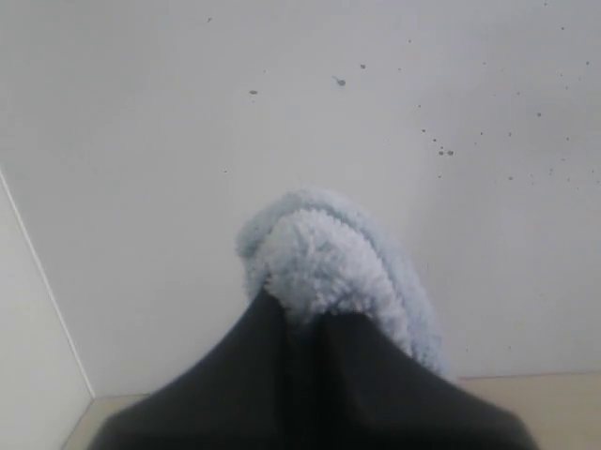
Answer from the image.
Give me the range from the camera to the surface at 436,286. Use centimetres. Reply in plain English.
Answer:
58.7 cm from the camera.
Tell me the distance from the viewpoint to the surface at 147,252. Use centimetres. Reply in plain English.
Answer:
I'd estimate 61.2 cm.
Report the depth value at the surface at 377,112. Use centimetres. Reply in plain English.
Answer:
Its depth is about 52.0 cm.
